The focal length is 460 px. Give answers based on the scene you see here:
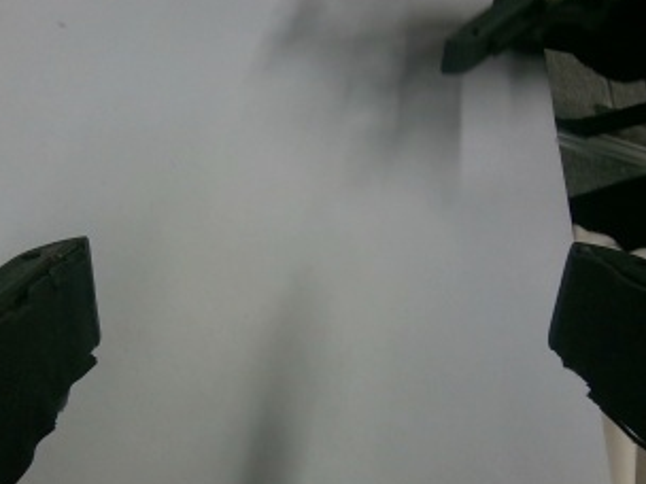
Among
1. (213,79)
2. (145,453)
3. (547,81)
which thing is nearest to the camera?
(145,453)

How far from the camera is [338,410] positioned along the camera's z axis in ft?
0.610

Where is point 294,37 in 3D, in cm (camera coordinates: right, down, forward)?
(-1.9, -13.3, 29.8)

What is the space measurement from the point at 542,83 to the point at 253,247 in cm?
24.5

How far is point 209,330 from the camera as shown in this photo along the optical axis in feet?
0.617

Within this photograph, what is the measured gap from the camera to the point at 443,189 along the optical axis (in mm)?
260

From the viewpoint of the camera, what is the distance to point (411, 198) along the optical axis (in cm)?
25.1

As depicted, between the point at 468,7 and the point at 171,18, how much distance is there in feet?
0.742

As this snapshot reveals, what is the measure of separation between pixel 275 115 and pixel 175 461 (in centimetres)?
18.1

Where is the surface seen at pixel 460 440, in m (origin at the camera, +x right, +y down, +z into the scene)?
(0.055, 0.081, 0.192)

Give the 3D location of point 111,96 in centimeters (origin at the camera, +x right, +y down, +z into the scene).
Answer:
(-11.3, -7.8, 23.6)

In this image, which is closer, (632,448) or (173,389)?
(173,389)

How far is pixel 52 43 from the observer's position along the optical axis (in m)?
0.243

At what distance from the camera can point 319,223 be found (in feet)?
0.752

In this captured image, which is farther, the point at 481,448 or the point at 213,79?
the point at 213,79

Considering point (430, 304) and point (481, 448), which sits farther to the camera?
point (430, 304)

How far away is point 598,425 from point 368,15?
0.280m

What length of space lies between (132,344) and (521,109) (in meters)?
0.276

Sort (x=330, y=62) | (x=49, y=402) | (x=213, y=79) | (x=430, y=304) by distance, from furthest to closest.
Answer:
(x=330, y=62) > (x=213, y=79) > (x=430, y=304) > (x=49, y=402)

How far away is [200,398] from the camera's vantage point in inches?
6.85

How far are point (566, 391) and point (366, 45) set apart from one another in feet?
0.765

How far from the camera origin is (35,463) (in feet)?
0.488

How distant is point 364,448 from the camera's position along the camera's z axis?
181mm
